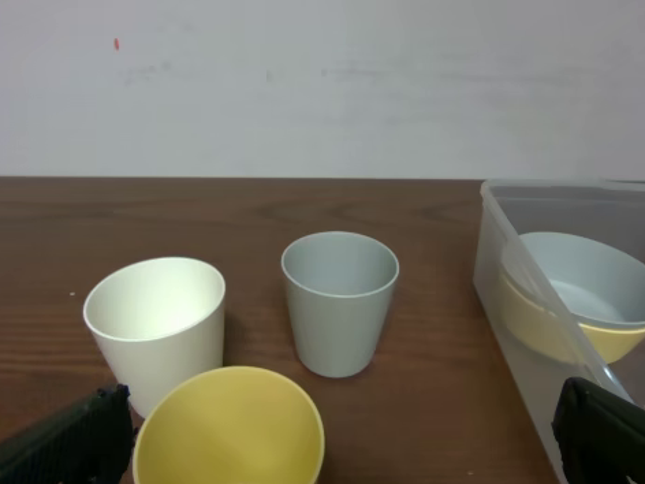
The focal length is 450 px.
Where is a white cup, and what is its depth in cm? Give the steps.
Location: (339, 265)
Endpoints: (335, 232), (357, 372)
Size in pixels = √((357 − 335)² + (372 − 232)²) = 142 px
True size ≈ 10.0 cm
Depth = focal length × true size / size in pixels = 450 × 10.0 / 142 = 31.7 cm
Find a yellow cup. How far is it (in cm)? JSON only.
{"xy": [230, 436], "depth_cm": 22.6}
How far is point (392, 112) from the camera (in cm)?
55.7
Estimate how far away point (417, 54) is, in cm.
51.9
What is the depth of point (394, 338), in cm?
35.2
